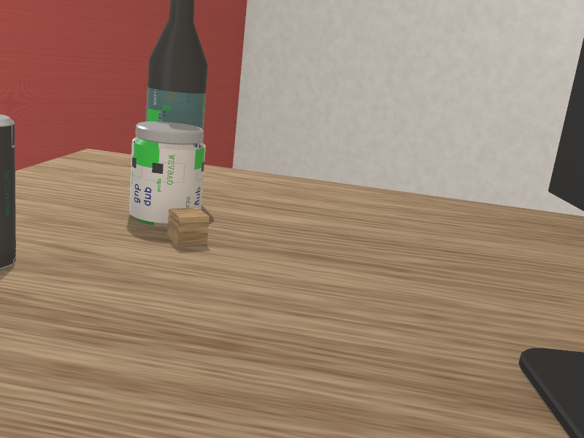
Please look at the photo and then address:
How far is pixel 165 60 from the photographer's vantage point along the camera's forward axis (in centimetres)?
75.2

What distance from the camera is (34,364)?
1.299ft

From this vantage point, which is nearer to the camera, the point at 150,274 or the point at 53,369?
the point at 53,369

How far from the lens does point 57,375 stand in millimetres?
387

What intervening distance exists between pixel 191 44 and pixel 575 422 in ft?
1.966

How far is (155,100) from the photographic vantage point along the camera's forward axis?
0.769 m

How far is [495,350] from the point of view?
19.47 inches

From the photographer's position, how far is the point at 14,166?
52.5cm

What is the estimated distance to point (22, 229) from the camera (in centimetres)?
64.8

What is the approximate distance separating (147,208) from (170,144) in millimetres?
80

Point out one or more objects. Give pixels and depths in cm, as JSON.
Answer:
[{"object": "block", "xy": [187, 227], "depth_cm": 64.8}, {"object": "jar", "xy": [166, 170], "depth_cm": 69.0}]

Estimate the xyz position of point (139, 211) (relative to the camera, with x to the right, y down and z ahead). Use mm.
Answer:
(-179, -9, 709)

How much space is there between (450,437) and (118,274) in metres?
0.330

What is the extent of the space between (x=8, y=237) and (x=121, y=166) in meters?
0.491

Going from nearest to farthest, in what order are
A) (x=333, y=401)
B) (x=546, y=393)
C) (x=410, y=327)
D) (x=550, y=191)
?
(x=333, y=401)
(x=546, y=393)
(x=410, y=327)
(x=550, y=191)

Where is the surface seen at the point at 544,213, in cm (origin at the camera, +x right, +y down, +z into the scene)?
(42.8, -0.9, 102.4)

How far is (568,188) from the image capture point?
588 mm

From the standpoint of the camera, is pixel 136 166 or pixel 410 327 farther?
pixel 136 166
